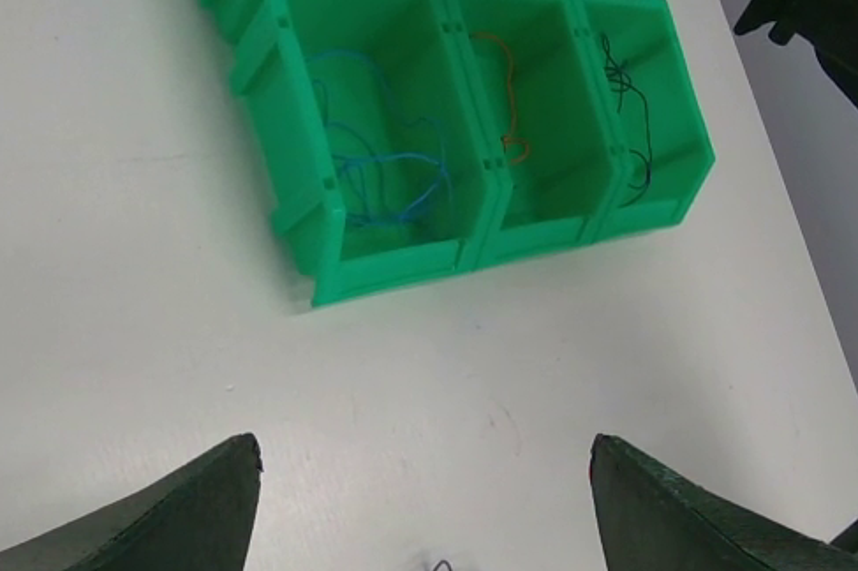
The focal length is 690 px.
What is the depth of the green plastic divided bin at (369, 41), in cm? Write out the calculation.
True span ~ 12.8 cm
Edges: (264, 150), (467, 91)
Span in pixels = sqrt((467 - 264)**2 + (150 - 91)**2) = 211 px
Depth = focal length * true span / span in pixels = 690 * 12.8 / 211 = 41.9 cm
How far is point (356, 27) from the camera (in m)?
0.438
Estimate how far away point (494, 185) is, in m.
0.424
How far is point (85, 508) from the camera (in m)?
0.341
